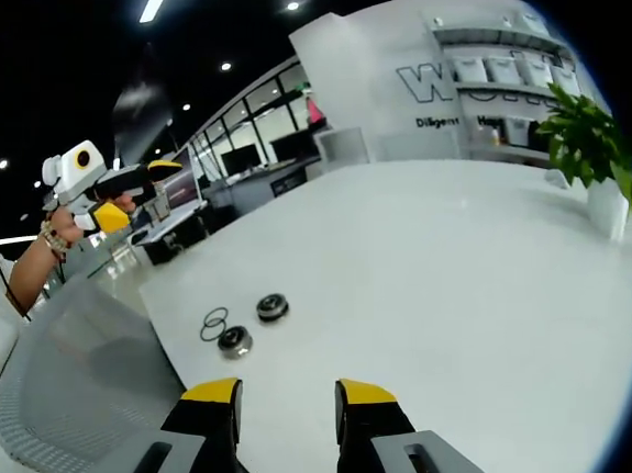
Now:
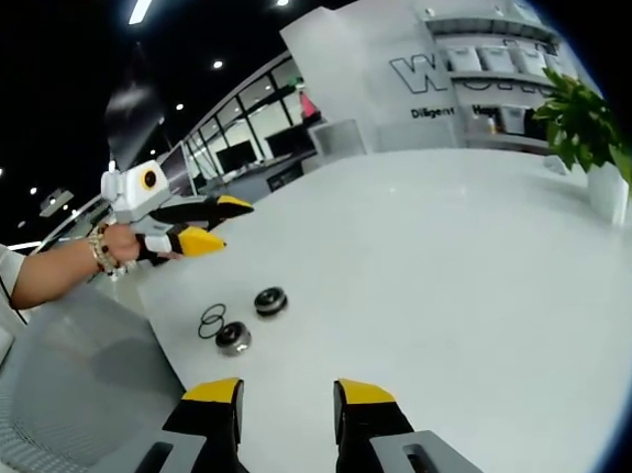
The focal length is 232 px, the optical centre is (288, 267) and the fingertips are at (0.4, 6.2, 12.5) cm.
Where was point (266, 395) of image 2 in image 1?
[267, 399]
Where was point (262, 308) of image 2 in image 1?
[263, 314]
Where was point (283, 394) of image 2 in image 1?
[283, 397]
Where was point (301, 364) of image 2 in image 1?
[301, 369]
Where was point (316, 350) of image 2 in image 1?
[315, 355]
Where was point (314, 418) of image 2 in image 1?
[315, 422]
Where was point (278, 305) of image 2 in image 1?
[280, 311]
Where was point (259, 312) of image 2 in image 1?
[261, 317]
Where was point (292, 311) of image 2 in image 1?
[293, 317]
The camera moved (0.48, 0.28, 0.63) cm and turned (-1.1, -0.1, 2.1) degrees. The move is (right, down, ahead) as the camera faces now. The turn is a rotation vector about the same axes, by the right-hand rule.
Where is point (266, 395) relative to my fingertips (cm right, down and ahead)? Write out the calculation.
In image 1: (267, 399)
Lens distortion: too large to triangulate
Depth by eye ≈ 19.2 cm
Right of the camera ≈ -2.0 cm
Down from the camera ≈ 11.9 cm
From the fingertips = (right, down, depth) − fingertips = (-2.0, 11.9, 19.2) − (0.4, 6.2, 12.5) = (-2.4, 5.7, 6.7) cm
Is that point where the fingertips would close? no
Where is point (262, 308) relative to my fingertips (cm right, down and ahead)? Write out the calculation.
In image 1: (263, 314)
Lens distortion: small
Corrected for the turn = (263, 314) rotated by (1.1, 0.1, -2.1) degrees = (265, 310)
Shift in x = 265 − 262 = 3 px, too small to triangulate
Depth by eye ≈ 27.9 cm
Right of the camera = (x − centre x) × depth ÷ focal length = (262 − 288) × 27.9 ÷ 232 = -3.1 cm
Down from the camera = (y − centre y) × depth ÷ focal length = (308 − 267) × 27.9 ÷ 232 = 4.9 cm
From the fingertips = (right, down, depth) − fingertips = (-3.1, 4.9, 27.9) − (0.4, 6.2, 12.5) = (-3.5, -1.3, 15.4) cm
Is that point where the fingertips would close? no
